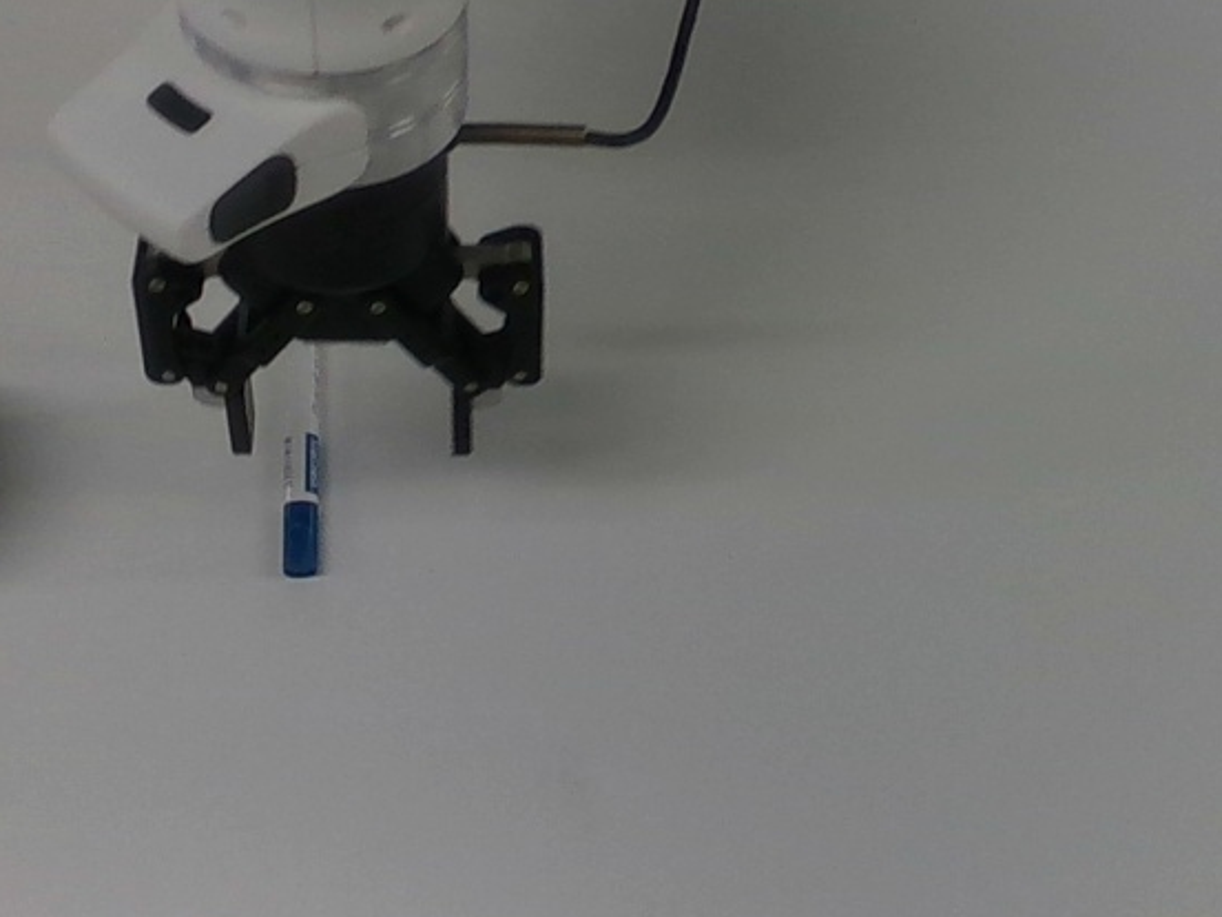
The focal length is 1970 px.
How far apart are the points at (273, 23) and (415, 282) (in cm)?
14.7
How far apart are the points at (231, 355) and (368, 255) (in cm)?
9.4
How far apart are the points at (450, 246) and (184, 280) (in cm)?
9.3
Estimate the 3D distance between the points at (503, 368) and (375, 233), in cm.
10.4
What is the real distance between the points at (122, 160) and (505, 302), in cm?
16.3
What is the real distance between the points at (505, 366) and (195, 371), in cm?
11.3
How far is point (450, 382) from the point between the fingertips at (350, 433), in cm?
6.2
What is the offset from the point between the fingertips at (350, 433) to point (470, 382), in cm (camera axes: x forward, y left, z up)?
-3.8, -5.0, 2.1
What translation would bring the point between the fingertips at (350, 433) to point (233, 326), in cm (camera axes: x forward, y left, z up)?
-4.0, 3.7, 4.1
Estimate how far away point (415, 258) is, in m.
0.654
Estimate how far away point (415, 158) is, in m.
0.610
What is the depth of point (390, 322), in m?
0.687
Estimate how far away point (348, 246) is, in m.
0.634
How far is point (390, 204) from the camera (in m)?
0.627
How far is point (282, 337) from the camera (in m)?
0.694
